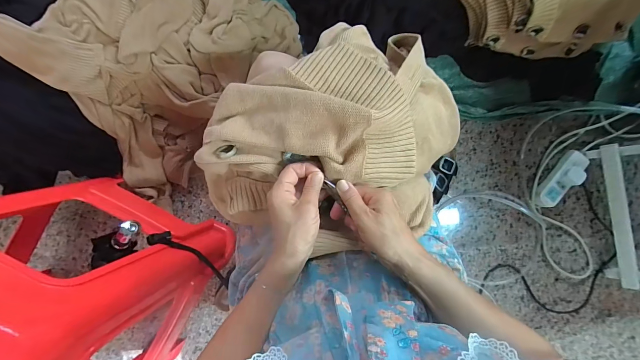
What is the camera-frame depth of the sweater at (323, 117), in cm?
40.5
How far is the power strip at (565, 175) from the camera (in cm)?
77.3
